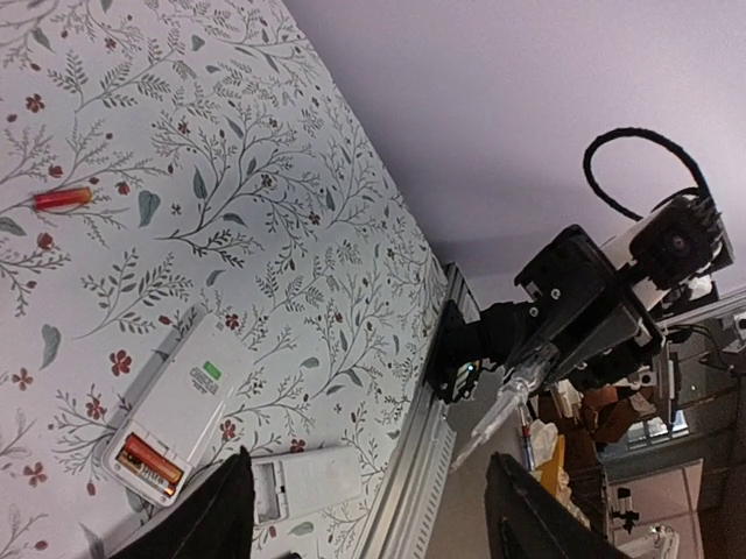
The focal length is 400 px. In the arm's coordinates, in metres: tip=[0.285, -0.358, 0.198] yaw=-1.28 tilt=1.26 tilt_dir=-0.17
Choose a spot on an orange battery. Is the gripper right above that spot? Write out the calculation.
Orange battery: at (135, 445)
Going straight down, the gripper lands at: (119, 463)
Offset right in the picture ≈ 0.008 m
Offset up in the picture ≈ 0.014 m
Picture right, in the arm's axes = (cos(yaw), sin(yaw)) = (cos(-1.28), sin(-1.28)) = (0.287, -0.958)
Picture up, in the arm's axes = (-sin(yaw), cos(yaw)) = (0.958, 0.287)
Move = offset right × picture right + offset up × picture up = 0.008 × (0.287, -0.958) + 0.014 × (0.958, 0.287) = (0.016, -0.004) m
Goal = tip + move = (0.285, -0.358) + (0.016, -0.004) = (0.301, -0.362) m
Length of the move = √(0.016² + (-0.004)²) = 0.016 m
Lined up (within 0.02 m)? 0.016 < 0.02, so yes
